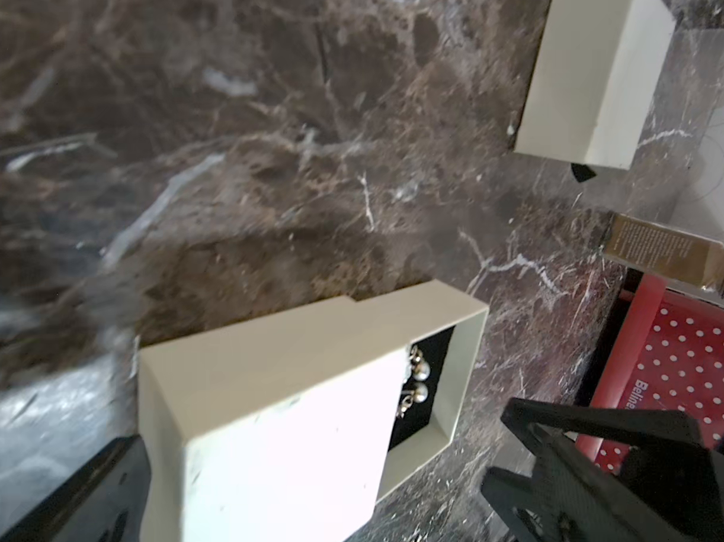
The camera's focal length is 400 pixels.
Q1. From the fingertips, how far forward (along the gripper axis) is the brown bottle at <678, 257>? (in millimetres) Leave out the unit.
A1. 233

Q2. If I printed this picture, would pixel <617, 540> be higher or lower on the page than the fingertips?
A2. lower

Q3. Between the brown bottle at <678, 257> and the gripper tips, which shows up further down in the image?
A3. the gripper tips

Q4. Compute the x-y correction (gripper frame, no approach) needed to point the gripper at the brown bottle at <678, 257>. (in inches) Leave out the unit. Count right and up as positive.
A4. 11.5, -3.2

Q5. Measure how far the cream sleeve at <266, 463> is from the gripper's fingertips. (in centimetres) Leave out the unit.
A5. 2.3

